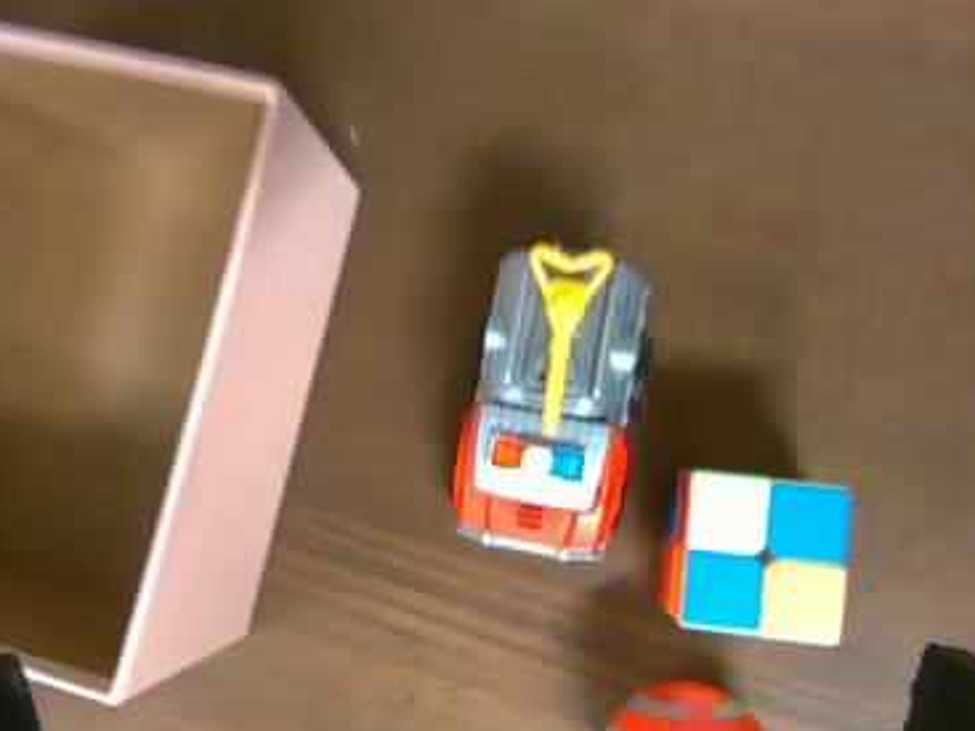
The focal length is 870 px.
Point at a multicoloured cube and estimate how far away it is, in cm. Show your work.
Position in the image: (755, 564)
Edges: (670, 545), (844, 567)
Size in pixels = √((844 - 670)² + (567 - 545)²) = 175 px
Real size ≈ 5.4 cm
Depth = focal length × real size / size in pixels = 870 × 5.4 / 175 = 26.8 cm
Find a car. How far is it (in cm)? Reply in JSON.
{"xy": [567, 349], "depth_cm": 26.5}
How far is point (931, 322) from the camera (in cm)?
32.0
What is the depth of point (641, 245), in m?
0.336
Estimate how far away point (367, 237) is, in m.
0.351
